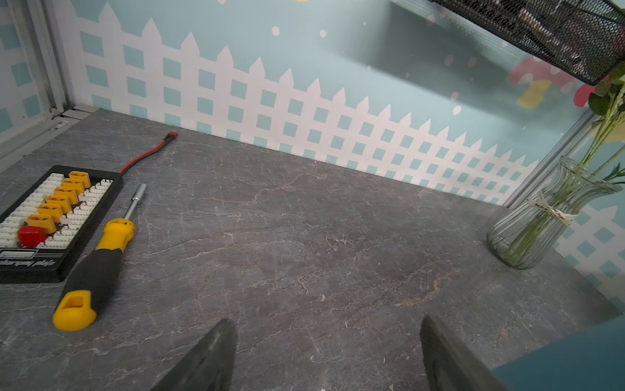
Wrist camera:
Q: Depth estimate for the spot at (572,3), please.
A: roughly 0.320m
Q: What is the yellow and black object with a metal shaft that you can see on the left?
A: A screwdriver
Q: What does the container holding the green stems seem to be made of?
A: Clear glass
Q: How far does the spot at (554,44) lie from the point of view of this shot?
A: roughly 0.354m
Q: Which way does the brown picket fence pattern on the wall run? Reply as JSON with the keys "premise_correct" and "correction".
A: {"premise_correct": false, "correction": "The picket fence pattern on the wall is white, not brown."}
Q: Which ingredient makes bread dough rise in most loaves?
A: Yeast
